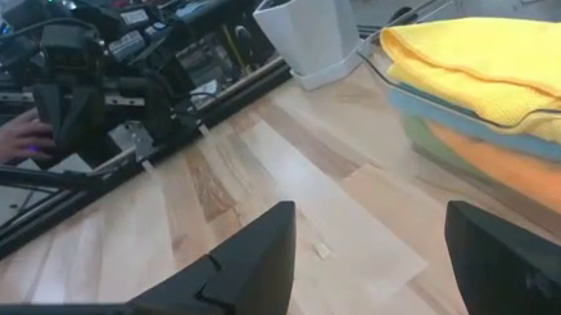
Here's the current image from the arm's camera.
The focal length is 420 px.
what sideways move puts the gripper in line with the yellow towel located at [507, 68]? The lateral move that lines the hand up with the yellow towel located at [507, 68] is 0.103 metres right.
